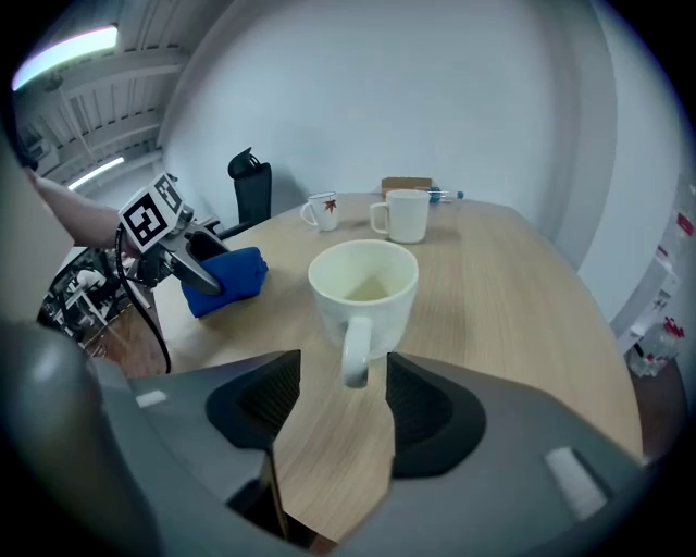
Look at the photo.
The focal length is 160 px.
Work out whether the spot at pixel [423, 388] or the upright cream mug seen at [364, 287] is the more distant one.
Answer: The upright cream mug seen at [364, 287].
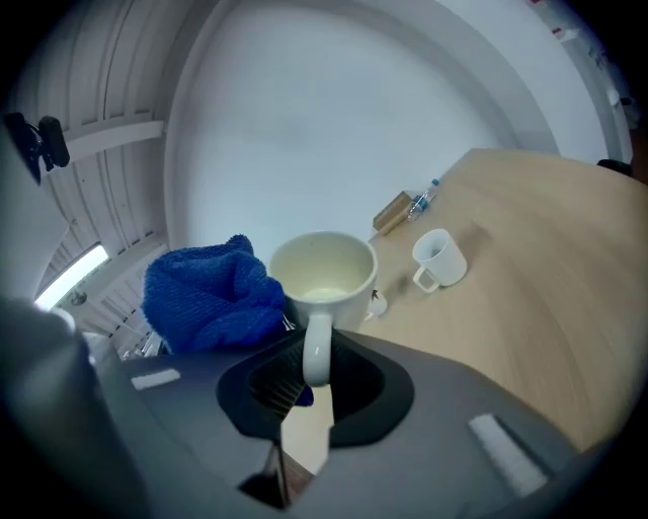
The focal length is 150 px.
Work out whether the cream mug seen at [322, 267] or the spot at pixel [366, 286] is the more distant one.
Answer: The cream mug seen at [322, 267].
